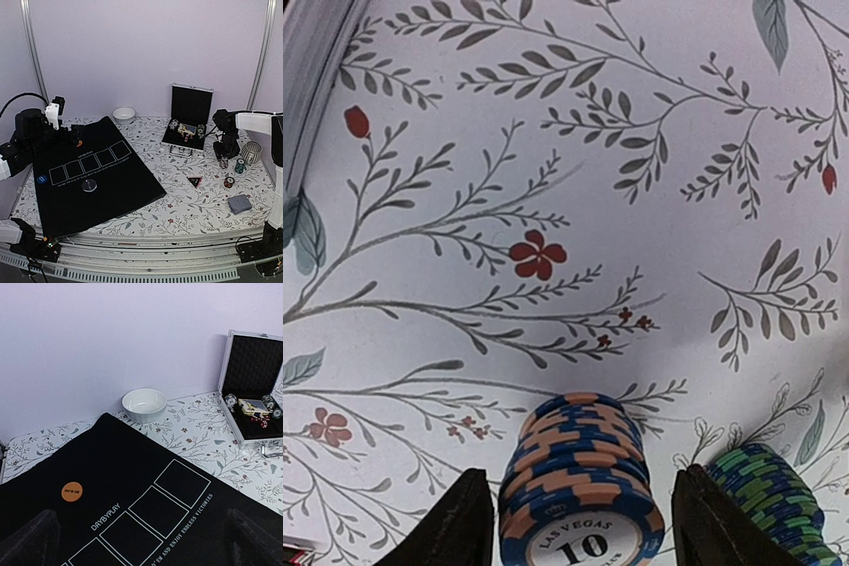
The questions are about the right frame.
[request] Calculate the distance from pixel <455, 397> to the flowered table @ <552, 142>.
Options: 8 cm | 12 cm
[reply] 8 cm
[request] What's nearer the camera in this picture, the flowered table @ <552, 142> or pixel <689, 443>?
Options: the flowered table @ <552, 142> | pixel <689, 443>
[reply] the flowered table @ <552, 142>
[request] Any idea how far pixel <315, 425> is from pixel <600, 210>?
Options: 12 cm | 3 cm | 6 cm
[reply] 12 cm
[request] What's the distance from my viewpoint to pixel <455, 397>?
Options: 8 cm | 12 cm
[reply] 12 cm
